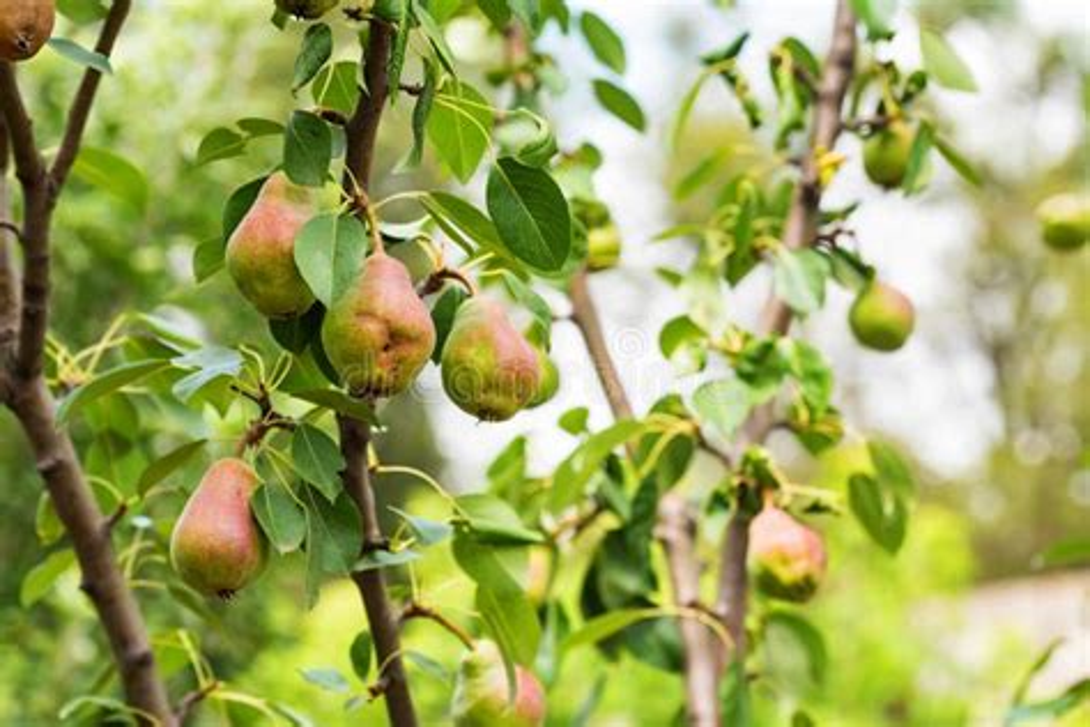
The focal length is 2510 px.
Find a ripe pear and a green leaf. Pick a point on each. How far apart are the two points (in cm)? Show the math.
Ripe pear: at (272, 251), depth ≈ 141.0 cm
Green leaf: at (530, 215), depth ≈ 148.6 cm
Difference in the image plane ≈ 14.7 cm
Depth difference = 148.6 - 141.0 = 7.6 cm
Straight-line distance = √(difference in the image plane² + depth difference²) = √(14.7² + 7.6²) = 16.5 cm
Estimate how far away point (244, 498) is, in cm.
146.1
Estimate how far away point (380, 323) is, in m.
1.39
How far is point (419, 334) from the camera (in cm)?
140.2
